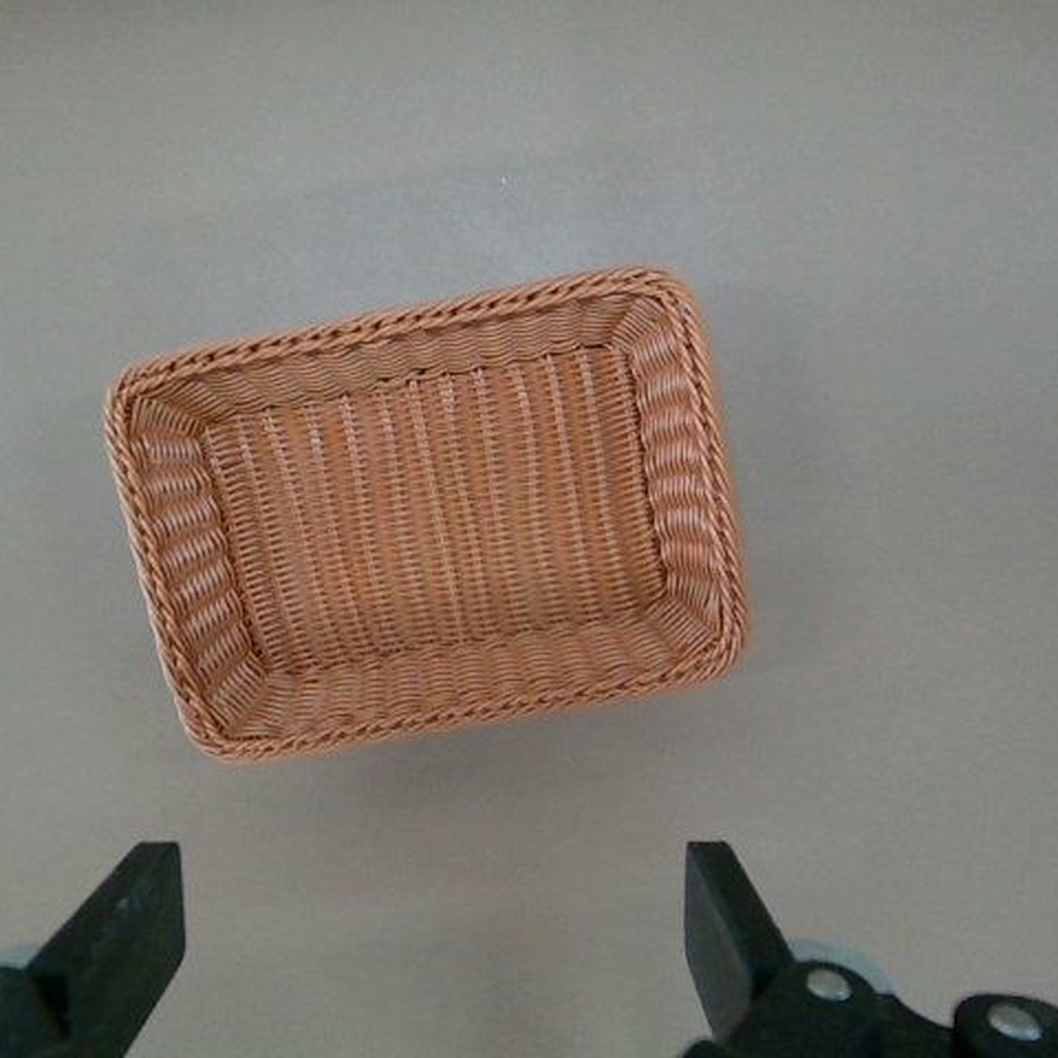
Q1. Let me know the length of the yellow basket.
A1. approximately 333 mm

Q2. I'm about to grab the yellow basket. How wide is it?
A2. approximately 238 mm

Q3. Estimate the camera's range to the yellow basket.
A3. approximately 542 mm

